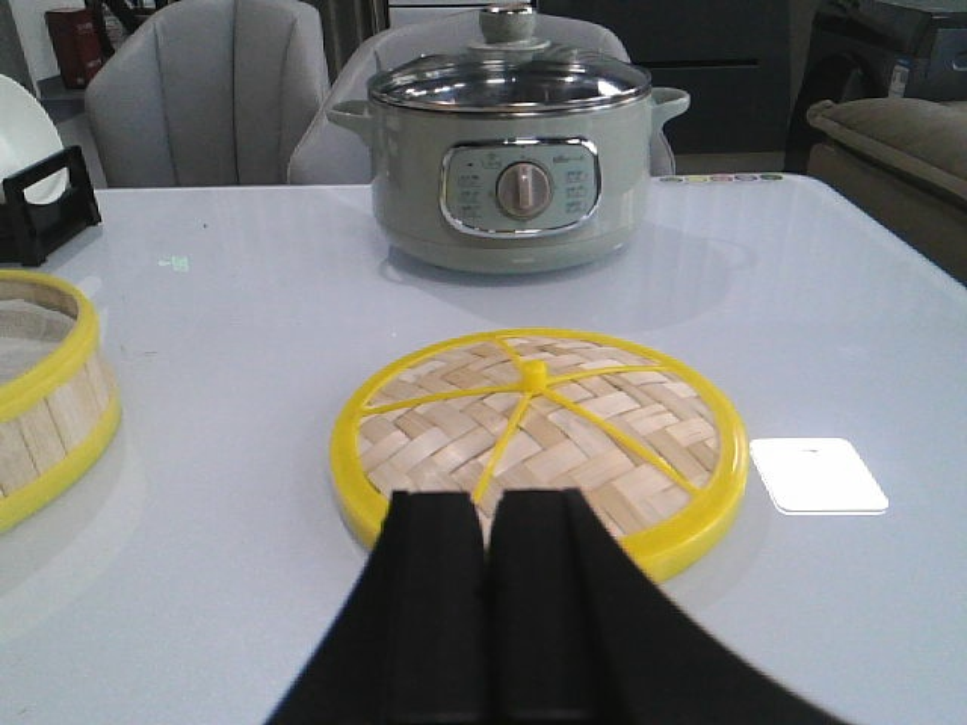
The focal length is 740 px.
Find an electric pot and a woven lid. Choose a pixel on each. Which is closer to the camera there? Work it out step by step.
Electric pot: at (508, 144), depth ≈ 53.7 cm
Woven lid: at (488, 414), depth ≈ 37.9 cm
Compare the depths: 37.9 < 53.7
Closer to the camera: woven lid
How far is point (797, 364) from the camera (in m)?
0.489
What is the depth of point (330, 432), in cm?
43.6
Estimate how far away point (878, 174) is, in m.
1.387
